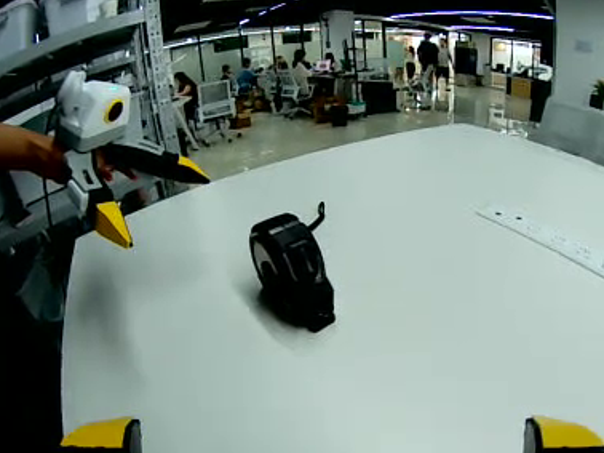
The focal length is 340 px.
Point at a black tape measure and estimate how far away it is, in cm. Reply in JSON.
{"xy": [285, 248], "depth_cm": 27.8}
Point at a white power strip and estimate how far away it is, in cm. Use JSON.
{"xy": [576, 252], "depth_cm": 37.2}
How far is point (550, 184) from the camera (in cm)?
56.9
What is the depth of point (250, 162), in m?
3.238
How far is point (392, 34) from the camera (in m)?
5.250
